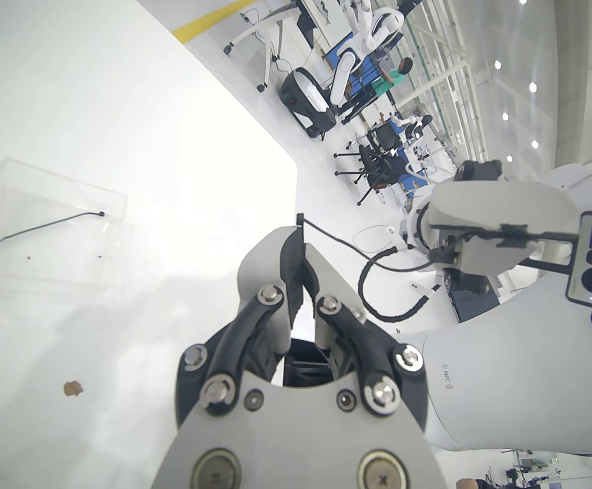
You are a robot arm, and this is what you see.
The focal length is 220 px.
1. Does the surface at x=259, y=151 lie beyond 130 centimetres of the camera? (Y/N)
N
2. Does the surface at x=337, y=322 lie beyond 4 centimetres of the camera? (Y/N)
Y
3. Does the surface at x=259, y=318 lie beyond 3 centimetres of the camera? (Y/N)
Y
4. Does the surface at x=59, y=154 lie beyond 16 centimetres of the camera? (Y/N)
Y
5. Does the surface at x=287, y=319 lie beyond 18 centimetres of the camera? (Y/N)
N
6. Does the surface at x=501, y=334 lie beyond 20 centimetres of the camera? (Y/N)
Y
